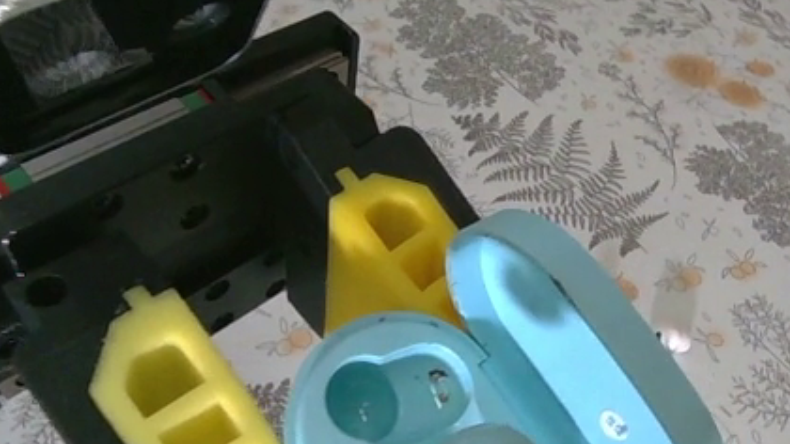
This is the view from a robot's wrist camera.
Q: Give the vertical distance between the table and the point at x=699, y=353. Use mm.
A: Roughly 0 millimetres.
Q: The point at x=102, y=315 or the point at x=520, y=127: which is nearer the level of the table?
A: The point at x=520, y=127.
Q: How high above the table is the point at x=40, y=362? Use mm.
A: Roughly 242 millimetres.
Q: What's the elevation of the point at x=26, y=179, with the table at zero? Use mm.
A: Roughly 249 millimetres.
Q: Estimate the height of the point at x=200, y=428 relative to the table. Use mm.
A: Roughly 230 millimetres.
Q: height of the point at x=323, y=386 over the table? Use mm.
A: Roughly 232 millimetres.
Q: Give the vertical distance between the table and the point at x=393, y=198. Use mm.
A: Roughly 235 millimetres.
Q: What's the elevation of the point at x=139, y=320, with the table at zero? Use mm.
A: Roughly 241 millimetres.
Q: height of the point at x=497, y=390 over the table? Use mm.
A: Roughly 222 millimetres.
